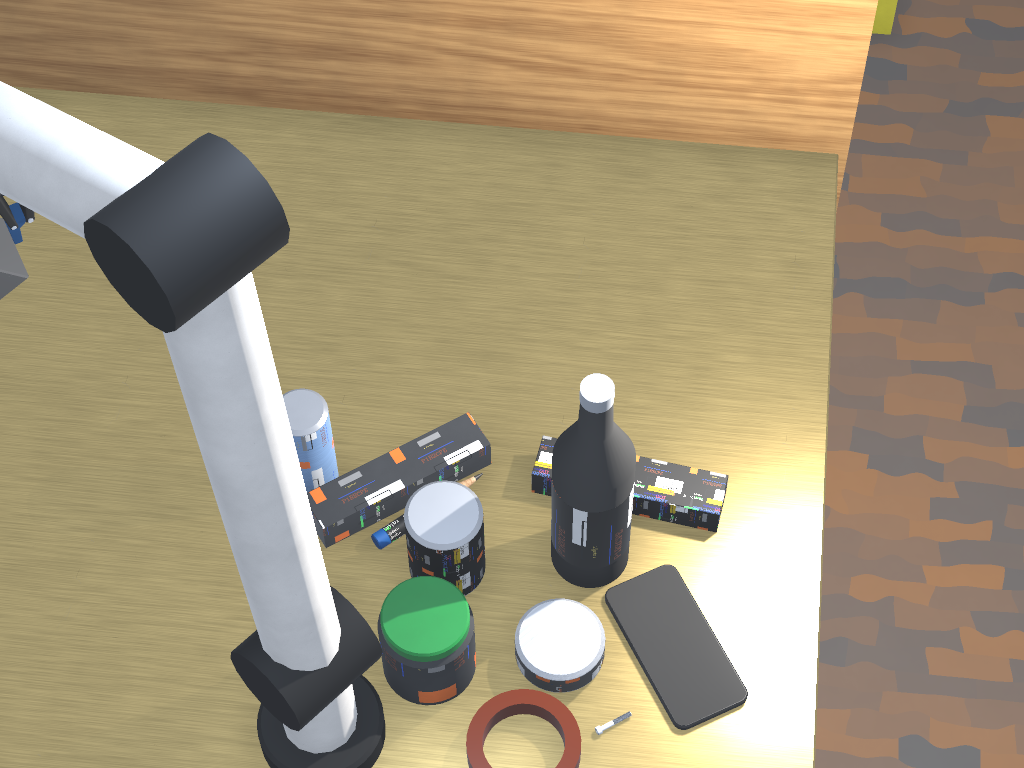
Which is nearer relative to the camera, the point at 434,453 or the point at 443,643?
the point at 443,643

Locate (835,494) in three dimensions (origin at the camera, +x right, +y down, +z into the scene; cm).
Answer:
(43.3, 14.8, 282.9)

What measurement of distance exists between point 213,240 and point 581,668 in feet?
2.554

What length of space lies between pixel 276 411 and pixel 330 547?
0.595 m

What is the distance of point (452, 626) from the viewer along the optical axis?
1.909 metres

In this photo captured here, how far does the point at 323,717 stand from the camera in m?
1.857

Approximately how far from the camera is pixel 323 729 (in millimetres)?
1878

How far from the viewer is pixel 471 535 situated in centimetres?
195.7

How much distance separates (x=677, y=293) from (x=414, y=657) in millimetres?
545

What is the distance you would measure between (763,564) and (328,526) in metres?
0.424

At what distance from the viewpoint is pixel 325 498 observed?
6.748 ft

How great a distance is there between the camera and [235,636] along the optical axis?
202.3 cm

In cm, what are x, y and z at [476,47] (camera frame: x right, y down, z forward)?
(-3.8, -35.8, 225.2)

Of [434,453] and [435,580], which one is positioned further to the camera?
[434,453]

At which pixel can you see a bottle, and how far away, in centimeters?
(592, 491), 189.0 centimeters

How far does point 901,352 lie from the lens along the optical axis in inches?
116.14

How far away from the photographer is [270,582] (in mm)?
1654

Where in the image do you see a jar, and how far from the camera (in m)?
[427,640], 1.901 m
